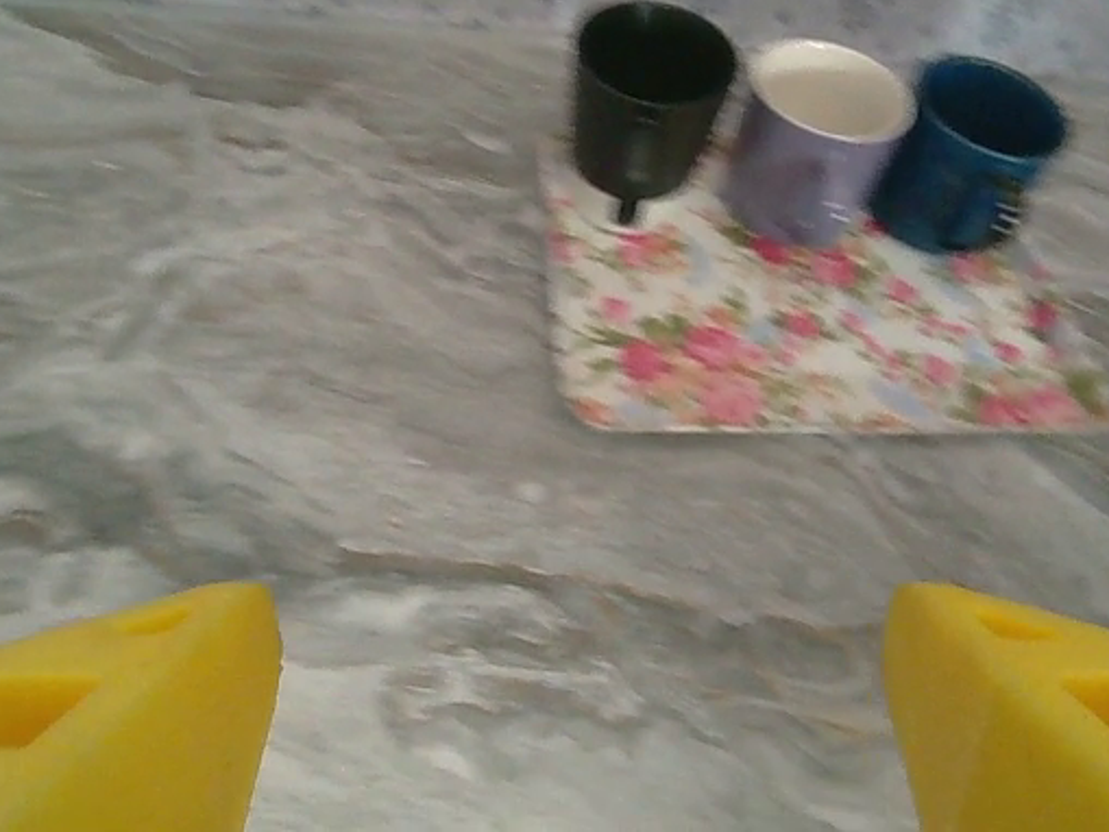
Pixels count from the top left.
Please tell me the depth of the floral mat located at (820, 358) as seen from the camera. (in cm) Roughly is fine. 46 cm from the camera.
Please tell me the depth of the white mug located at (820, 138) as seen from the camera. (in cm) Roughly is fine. 43 cm from the camera.
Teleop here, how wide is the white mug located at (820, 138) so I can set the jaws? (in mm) Approximately 80 mm.
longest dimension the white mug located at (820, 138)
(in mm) I'd put the white mug located at (820, 138) at 114 mm.
